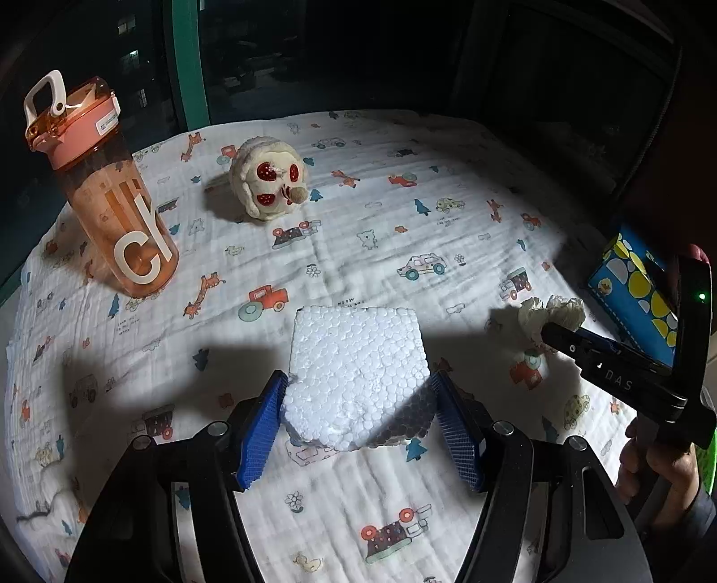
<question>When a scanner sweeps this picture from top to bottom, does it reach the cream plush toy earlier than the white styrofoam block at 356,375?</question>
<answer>yes</answer>
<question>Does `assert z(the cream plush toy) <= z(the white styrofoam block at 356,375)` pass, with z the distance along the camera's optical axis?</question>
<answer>no</answer>
